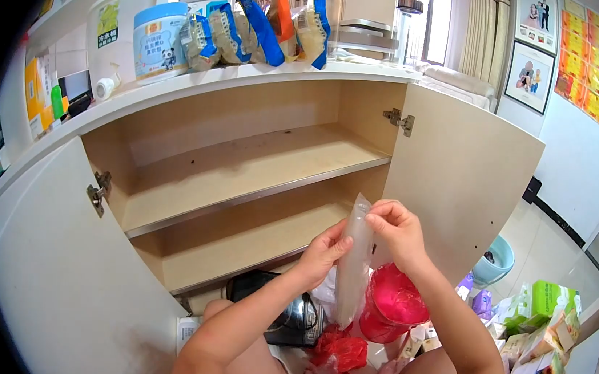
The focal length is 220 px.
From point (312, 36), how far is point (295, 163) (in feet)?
1.112

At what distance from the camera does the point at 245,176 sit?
1.706 feet

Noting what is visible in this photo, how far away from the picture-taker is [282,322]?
0.665 m

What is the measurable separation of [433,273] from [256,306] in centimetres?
26.9

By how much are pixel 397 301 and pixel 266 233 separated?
499 millimetres

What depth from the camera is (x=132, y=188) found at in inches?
19.09

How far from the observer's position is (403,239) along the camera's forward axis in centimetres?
28.3

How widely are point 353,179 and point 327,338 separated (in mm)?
641

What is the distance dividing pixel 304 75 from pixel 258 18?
5.51 inches

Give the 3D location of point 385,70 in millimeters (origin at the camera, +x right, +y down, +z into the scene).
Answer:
(176, -254, 409)

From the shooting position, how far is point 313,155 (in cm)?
62.6

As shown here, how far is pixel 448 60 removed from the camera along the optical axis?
180.3 cm

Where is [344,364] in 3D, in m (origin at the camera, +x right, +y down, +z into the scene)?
(0.125, 0.567, 0.538)

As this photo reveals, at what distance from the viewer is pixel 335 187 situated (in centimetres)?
88.2

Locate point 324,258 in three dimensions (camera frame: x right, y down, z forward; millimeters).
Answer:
(38, 112, 335)

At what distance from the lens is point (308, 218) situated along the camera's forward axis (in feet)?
2.587

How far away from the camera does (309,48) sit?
31.9 cm

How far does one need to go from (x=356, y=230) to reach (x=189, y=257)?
1.761ft
